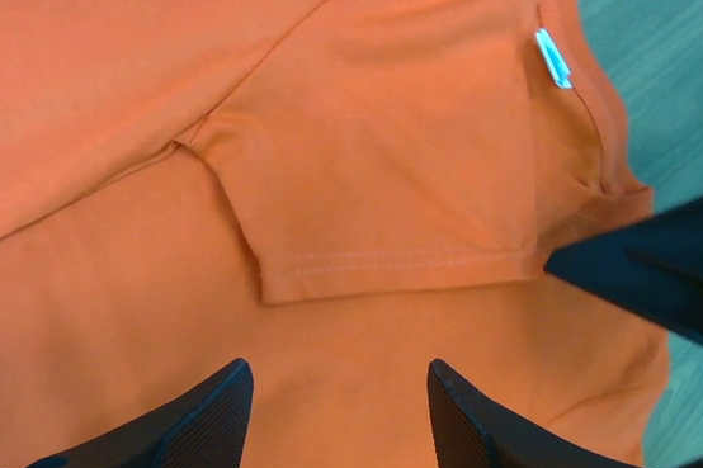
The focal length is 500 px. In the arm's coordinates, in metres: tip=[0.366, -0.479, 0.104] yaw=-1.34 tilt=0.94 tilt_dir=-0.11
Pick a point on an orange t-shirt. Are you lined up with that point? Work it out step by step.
Orange t-shirt: pixel (324, 190)
Where the gripper would land if it went straight down: (273, 349)
Offset right in the image: about 0.022 m
Offset up in the image: about 0.070 m
Image right, in the arm's axes = (cos(yaw), sin(yaw)) = (cos(-1.34), sin(-1.34)) = (0.229, -0.973)
Image up, in the arm's axes = (-sin(yaw), cos(yaw)) = (0.973, 0.229)
Move = offset right * image right + offset up * image up = 0.022 * (0.229, -0.973) + 0.070 * (0.973, 0.229) = (0.073, -0.005) m
Goal = tip + move = (0.366, -0.479) + (0.073, -0.005) = (0.439, -0.484) m
Distance to move = sqrt(0.073^2 + (-0.005)^2) = 0.073 m
Lined up (within 0.02 m)? 0.073 >= 0.02, so no
